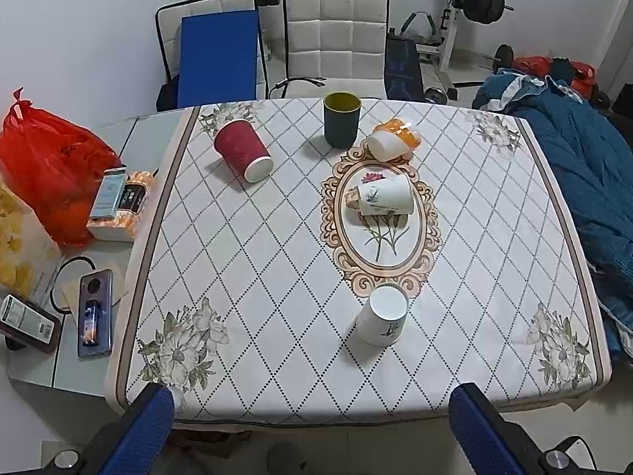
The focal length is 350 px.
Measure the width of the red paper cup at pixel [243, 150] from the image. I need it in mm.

Somewhere near 80 mm.

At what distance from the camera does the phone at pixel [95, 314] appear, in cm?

I'd estimate 53.4 cm.

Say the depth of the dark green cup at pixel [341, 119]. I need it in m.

Roughly 0.616 m.

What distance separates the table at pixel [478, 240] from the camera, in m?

Depth: 0.599 m.

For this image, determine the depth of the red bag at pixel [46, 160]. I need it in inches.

Its depth is about 19.5 in.

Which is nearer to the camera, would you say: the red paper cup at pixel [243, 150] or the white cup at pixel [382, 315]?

The white cup is in front.

